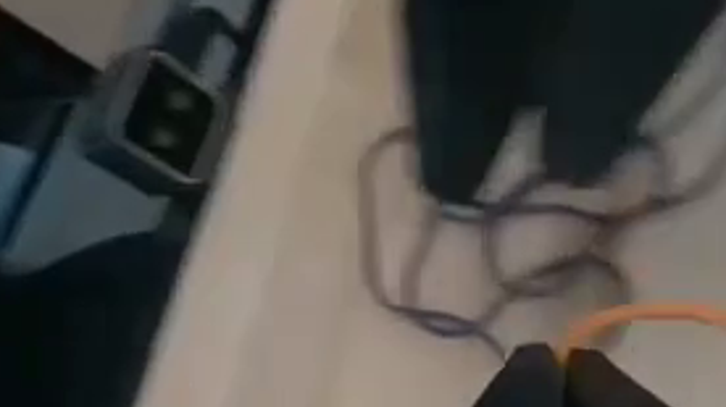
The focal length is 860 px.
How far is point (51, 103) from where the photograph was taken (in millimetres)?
2279

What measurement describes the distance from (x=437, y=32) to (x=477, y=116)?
0.052 ft

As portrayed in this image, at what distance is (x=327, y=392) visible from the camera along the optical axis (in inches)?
11.13

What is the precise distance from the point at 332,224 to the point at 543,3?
0.171 m

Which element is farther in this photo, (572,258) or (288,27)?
(288,27)

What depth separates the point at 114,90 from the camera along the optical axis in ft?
1.129

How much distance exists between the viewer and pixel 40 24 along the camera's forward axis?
215.2 cm

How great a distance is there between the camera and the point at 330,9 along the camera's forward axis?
1.259ft

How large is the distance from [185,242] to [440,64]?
23.4cm

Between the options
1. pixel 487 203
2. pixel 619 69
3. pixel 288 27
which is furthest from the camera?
pixel 288 27

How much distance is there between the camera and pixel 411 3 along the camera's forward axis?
0.150 m

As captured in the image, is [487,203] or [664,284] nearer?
[664,284]

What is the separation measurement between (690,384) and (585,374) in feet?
0.451

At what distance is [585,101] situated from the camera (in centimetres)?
11.7

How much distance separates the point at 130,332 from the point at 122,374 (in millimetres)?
18

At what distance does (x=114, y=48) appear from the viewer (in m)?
2.281

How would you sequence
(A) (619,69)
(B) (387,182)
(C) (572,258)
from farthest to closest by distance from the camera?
(B) (387,182)
(C) (572,258)
(A) (619,69)

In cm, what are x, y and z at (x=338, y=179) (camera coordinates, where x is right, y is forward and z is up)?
(-0.8, 32.8, 0.9)

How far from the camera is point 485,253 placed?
0.272 m

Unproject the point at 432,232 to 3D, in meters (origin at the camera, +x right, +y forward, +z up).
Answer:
(0.025, 0.289, -0.010)

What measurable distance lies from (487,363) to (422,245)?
5.3 centimetres

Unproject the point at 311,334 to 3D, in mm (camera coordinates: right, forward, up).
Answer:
(-16, 298, -46)

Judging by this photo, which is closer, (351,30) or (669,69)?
(669,69)
